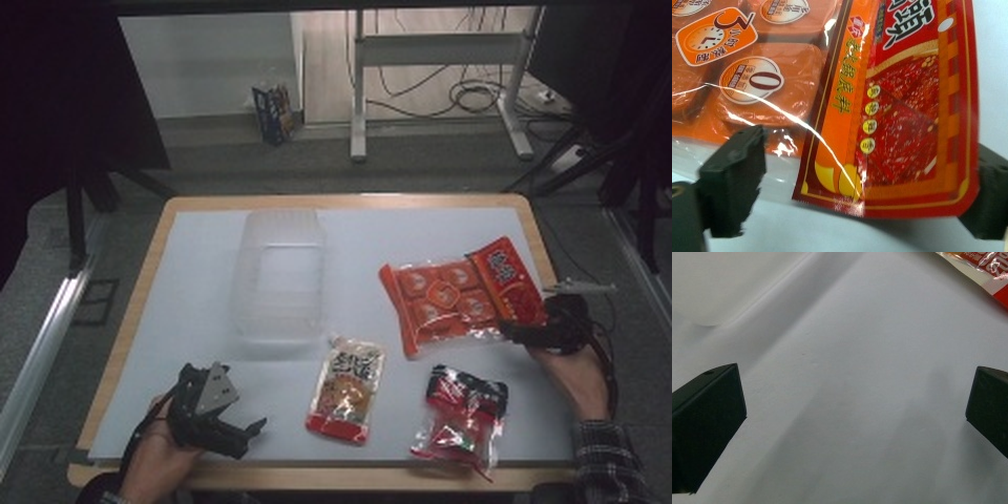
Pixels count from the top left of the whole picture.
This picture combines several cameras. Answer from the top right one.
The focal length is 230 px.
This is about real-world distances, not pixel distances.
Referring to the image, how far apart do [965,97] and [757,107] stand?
0.104m

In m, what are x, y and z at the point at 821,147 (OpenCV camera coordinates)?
(-0.010, 0.011, 0.120)

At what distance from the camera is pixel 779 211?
0.394 ft

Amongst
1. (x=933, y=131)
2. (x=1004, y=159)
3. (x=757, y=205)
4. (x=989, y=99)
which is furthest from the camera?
(x=989, y=99)

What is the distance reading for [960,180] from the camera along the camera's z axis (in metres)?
0.069

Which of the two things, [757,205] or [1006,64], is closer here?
[757,205]

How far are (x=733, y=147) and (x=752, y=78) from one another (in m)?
0.071

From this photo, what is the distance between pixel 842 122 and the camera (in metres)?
0.127

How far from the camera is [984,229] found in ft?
0.231

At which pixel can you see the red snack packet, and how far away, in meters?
(907,130), 0.110 meters

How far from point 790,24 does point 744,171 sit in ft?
0.390

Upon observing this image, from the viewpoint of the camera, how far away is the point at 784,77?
0.135m

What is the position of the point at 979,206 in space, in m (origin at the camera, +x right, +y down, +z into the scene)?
(0.041, 0.024, 0.071)

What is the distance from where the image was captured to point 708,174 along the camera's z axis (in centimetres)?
6.3

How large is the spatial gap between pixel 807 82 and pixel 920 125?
6.8cm

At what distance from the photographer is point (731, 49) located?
0.145m

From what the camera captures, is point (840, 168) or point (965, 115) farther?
point (840, 168)

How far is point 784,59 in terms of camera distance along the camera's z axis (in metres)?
0.142
